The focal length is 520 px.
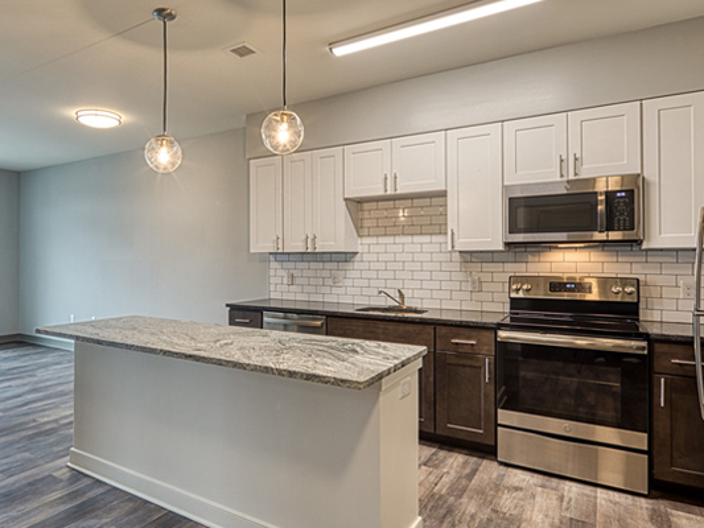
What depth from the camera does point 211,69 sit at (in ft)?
11.1

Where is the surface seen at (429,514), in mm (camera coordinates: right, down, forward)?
(353, 1166, 2510)

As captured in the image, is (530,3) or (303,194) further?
(303,194)

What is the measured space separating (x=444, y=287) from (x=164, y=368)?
2.11 metres

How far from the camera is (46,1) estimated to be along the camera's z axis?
2404 mm

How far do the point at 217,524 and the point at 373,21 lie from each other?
2.61 m

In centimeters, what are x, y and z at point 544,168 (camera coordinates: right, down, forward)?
(112, -57, 330)

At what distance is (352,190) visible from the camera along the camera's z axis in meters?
3.89

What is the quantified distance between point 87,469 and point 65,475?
12cm

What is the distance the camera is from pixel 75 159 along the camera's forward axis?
609cm

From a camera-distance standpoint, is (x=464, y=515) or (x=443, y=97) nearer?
(x=464, y=515)

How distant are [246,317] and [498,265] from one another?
186cm

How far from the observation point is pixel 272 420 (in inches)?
84.4

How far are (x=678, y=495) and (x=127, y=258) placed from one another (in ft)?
17.4

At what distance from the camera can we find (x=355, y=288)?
13.7ft

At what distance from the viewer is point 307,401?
81.2 inches

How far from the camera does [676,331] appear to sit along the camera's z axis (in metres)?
2.86

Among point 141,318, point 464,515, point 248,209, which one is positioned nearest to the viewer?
point 464,515

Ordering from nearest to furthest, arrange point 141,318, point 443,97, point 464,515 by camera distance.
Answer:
point 464,515, point 141,318, point 443,97

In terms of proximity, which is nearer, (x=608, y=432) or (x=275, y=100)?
(x=608, y=432)

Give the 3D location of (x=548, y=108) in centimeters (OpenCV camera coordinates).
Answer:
(115, -92, 329)

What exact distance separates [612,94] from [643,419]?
176cm

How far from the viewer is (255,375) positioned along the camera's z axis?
2.18 m
